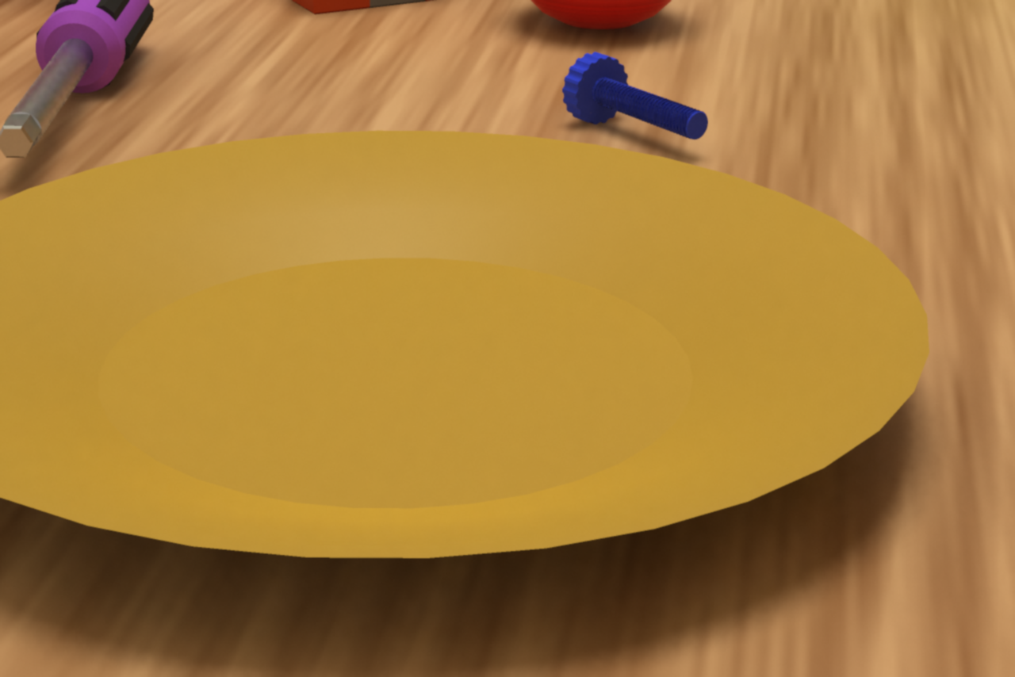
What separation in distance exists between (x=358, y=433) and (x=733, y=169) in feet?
0.61

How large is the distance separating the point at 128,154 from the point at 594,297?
159mm

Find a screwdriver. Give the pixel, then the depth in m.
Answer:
[73, 59], 0.550 m

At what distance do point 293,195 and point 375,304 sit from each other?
0.163 ft

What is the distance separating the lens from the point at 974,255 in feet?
1.54

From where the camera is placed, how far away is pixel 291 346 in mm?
407

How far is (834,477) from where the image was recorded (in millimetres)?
367

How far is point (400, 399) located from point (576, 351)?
0.137ft

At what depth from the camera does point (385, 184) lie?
471 millimetres

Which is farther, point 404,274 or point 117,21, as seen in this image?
point 117,21

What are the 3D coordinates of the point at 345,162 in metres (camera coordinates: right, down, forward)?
(-0.039, -0.042, 0.475)

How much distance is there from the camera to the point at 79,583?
330mm

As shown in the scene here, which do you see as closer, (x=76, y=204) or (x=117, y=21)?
(x=76, y=204)

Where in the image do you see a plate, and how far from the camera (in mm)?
(430,343), 410 mm

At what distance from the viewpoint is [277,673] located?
1.004 ft

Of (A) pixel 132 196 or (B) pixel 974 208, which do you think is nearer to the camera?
(A) pixel 132 196

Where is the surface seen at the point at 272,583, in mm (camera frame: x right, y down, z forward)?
(-39, 41, 330)

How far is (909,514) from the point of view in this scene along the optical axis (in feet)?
1.16

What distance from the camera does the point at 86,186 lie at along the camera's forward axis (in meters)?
0.45
